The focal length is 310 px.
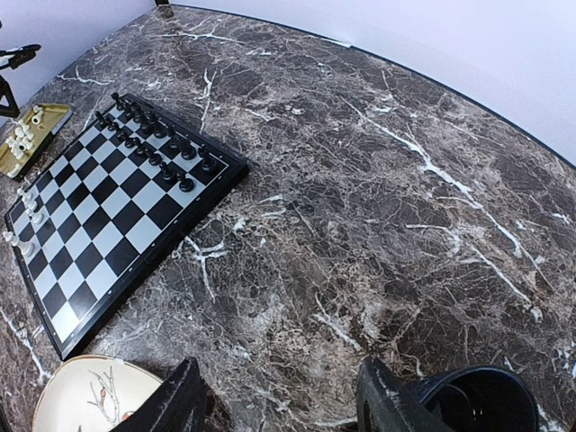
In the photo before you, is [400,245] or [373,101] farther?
[373,101]

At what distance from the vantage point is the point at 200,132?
0.373 m

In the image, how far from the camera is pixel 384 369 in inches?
3.16

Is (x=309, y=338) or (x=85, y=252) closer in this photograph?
(x=309, y=338)

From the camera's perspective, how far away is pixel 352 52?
0.419m

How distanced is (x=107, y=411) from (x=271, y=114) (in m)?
0.370

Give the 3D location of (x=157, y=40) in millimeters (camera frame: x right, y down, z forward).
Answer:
(-258, -372, 546)

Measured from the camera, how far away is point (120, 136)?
365mm

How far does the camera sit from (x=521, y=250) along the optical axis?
0.240 meters

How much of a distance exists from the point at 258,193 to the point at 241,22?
423 mm

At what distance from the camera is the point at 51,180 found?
1.173ft

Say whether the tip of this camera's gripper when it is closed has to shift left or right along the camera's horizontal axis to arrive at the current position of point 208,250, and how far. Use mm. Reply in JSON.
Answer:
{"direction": "left", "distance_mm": 69}

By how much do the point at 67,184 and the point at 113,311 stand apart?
0.661 ft

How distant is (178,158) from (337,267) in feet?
0.686

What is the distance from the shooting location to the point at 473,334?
0.702 feet

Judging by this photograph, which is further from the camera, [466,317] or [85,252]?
[85,252]

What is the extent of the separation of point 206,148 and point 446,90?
32.6 cm

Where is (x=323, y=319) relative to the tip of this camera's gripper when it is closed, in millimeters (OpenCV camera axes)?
(36, 33, 150)

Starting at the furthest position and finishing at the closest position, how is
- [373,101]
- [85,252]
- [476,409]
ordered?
[373,101] > [85,252] > [476,409]

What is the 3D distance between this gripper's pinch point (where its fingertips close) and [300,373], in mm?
150

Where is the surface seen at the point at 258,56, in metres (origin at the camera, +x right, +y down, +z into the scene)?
(-0.034, -0.255, 0.445)

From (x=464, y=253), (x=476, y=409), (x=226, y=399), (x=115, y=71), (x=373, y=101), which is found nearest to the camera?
(x=476, y=409)

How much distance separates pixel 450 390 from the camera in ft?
0.601

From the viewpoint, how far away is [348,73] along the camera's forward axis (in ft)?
1.291

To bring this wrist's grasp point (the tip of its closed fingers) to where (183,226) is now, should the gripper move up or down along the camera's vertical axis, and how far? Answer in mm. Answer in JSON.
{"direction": "up", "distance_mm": 43}

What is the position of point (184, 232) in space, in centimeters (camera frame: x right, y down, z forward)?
(-9.4, 1.6, 29.6)

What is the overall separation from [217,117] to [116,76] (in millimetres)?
298
